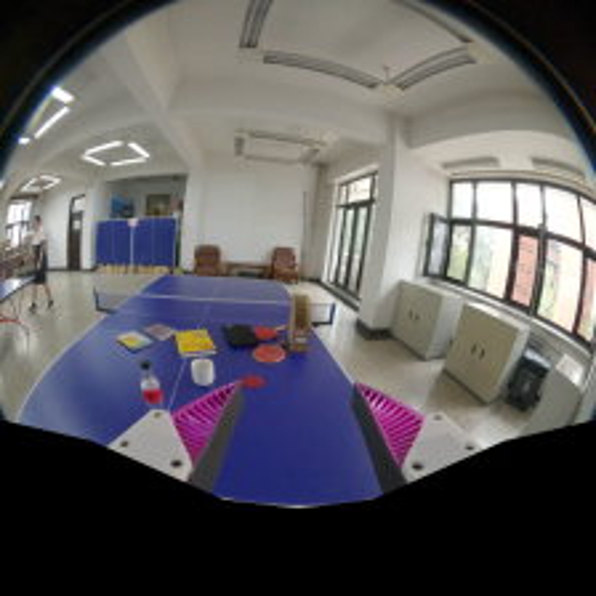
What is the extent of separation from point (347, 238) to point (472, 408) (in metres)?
4.823

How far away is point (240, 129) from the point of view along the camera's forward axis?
3.314m

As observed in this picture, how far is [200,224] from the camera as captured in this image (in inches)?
241.20

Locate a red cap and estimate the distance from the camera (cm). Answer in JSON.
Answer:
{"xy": [254, 381], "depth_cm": 90.5}

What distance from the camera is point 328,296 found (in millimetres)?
5606

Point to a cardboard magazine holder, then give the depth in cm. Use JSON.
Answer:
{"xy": [299, 339], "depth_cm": 119.0}

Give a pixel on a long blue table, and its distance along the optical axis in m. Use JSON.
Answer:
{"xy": [294, 427], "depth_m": 0.688}

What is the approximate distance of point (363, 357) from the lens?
9.177 ft

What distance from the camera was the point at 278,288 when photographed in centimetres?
250.7

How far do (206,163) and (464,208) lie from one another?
6591 mm

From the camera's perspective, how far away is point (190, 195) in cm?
547.2

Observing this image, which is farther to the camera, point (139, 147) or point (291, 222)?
point (291, 222)

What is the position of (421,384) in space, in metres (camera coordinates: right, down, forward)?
(1.393, 0.985, 2.230)

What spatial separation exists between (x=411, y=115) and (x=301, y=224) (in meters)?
4.801

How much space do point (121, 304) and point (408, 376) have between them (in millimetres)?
2943

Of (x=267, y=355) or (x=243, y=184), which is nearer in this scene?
(x=267, y=355)

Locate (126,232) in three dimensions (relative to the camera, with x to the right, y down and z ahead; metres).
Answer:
(-5.137, -1.924, 5.312)

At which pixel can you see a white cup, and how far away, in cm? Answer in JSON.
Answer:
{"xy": [200, 371], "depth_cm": 79.3}

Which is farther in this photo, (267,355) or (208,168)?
(208,168)

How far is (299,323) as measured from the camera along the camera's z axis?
3.963 ft

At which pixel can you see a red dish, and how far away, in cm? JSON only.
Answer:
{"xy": [270, 349], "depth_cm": 117.3}

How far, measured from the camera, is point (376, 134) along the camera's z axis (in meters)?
2.710
